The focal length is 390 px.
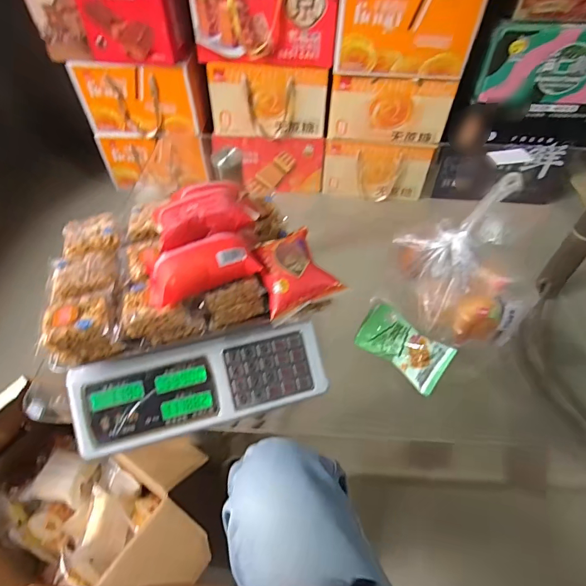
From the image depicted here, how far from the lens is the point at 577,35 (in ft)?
3.762

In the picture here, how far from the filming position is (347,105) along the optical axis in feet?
4.468

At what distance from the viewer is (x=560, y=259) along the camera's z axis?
1.192 m

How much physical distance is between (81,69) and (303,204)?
90.9 centimetres

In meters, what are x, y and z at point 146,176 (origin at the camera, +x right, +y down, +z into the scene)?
(-0.597, -0.474, 1.595)

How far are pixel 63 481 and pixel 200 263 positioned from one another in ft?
2.095

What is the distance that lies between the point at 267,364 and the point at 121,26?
1.255 metres

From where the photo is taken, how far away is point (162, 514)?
667 mm

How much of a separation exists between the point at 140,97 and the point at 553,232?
167.7 cm

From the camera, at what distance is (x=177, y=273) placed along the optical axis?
0.449 meters

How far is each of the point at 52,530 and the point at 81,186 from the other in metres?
1.401

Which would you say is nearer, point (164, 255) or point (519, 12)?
point (164, 255)

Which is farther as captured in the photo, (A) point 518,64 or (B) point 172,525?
(A) point 518,64

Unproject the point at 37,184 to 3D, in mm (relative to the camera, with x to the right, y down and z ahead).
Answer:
(-1068, -452, 1637)

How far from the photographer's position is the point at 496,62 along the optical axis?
3.958 ft

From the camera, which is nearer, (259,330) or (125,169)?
(259,330)

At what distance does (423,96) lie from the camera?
4.252ft

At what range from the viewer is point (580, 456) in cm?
100.8

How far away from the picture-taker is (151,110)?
1.407 meters

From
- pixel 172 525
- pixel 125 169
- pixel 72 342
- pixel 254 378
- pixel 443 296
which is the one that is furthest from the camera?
pixel 125 169

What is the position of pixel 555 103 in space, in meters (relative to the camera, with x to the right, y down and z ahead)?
(0.862, -0.624, 1.291)

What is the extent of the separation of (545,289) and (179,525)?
1.227 metres

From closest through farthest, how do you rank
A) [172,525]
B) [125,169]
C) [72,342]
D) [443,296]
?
[72,342] → [443,296] → [172,525] → [125,169]
